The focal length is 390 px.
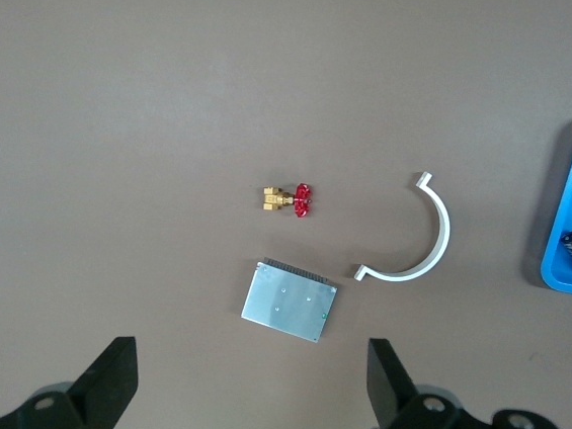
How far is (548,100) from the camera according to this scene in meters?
0.58

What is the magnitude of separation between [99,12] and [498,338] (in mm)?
830

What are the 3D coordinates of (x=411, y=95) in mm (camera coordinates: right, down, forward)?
(190, -181, 597)

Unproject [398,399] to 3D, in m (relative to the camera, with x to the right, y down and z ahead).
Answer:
(0.033, 0.054, 0.115)

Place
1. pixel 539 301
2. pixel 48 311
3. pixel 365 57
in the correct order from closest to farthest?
pixel 365 57
pixel 539 301
pixel 48 311

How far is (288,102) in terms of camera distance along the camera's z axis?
0.61m

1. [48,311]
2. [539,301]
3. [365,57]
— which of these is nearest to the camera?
[365,57]

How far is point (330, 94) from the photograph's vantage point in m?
0.60

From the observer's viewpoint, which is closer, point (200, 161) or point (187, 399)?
point (200, 161)

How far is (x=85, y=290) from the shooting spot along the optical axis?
68.5cm

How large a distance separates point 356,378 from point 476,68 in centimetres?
53.1

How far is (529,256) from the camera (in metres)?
0.62

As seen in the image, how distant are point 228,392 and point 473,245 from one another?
48.5 centimetres

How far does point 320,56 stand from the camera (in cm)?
59.7

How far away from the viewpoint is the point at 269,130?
24.41 inches

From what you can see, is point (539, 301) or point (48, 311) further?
point (48, 311)

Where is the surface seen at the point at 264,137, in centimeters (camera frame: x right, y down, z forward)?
(-3.4, -12.3, 62.2)

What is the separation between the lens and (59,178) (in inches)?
25.83

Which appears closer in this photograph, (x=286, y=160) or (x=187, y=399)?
(x=286, y=160)

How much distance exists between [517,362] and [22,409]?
2.407ft

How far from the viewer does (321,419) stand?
688mm

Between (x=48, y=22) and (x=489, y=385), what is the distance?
0.94m

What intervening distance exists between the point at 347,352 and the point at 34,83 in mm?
690
